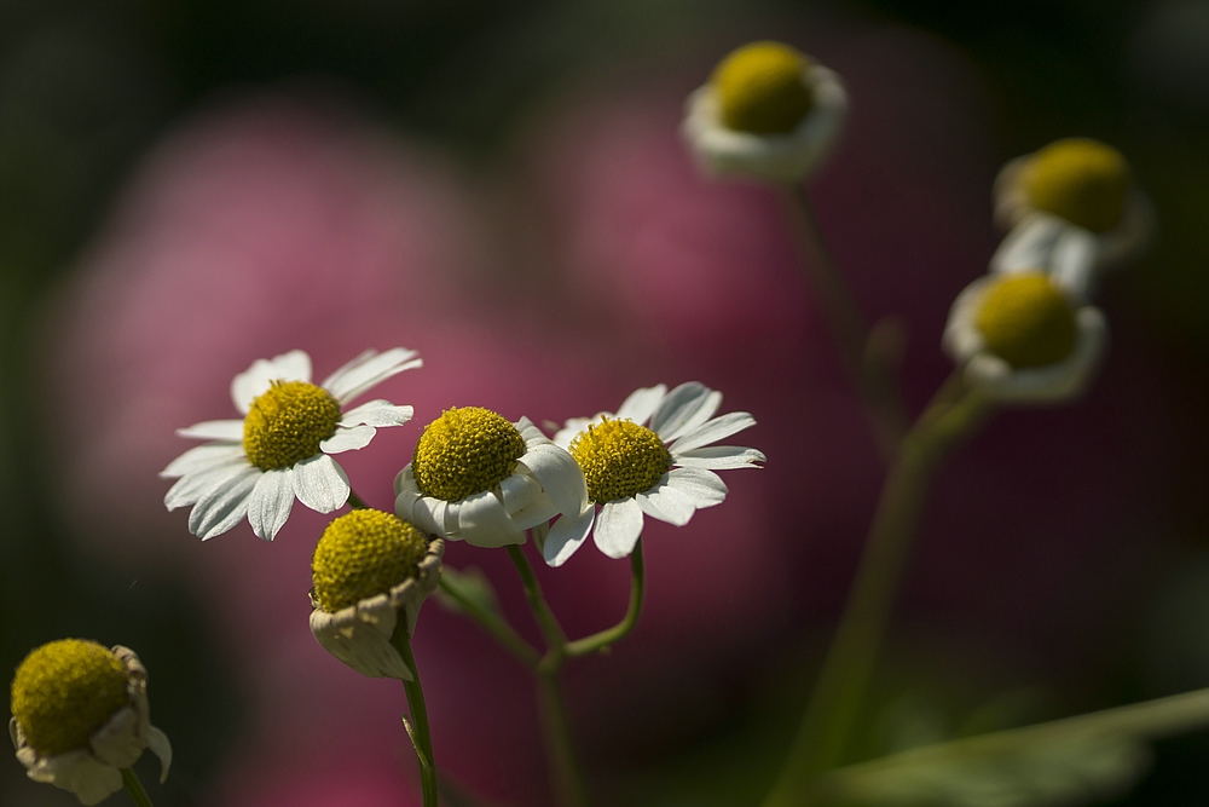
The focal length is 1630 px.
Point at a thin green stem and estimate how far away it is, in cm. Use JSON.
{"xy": [625, 622], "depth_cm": 11.4}
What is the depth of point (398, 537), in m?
0.10
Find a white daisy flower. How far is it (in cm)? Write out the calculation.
Location: (283, 442)
Edge pixels: (169, 507), (414, 352)
Span in pixels = √((414 - 169)² + (507 - 352)²) = 290 px
True span ≈ 2.0 cm
Depth = focal length · true span / span in pixels = 1630 · 2.0 / 290 = 11.2 cm
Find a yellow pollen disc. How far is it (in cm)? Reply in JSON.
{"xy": [67, 693], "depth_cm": 10.2}
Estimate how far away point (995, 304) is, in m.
0.15
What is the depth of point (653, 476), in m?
0.11
